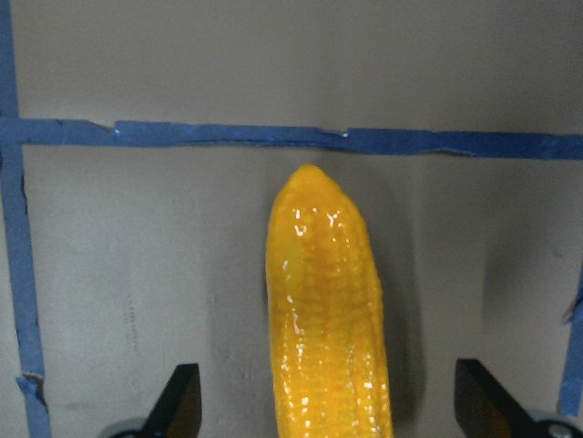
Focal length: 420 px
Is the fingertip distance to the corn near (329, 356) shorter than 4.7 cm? yes
